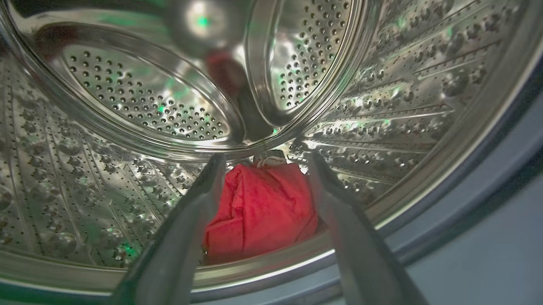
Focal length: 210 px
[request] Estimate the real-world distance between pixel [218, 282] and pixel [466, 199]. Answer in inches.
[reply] approx. 7.8in
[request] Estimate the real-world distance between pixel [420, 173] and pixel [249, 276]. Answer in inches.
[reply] approx. 6.7in
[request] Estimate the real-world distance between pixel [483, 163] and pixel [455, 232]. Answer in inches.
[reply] approx. 1.8in
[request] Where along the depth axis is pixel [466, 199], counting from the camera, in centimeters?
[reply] approx. 12.3cm
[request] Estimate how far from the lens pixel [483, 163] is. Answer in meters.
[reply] approx. 0.120m
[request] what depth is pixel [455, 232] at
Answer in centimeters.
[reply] approx. 12.4cm
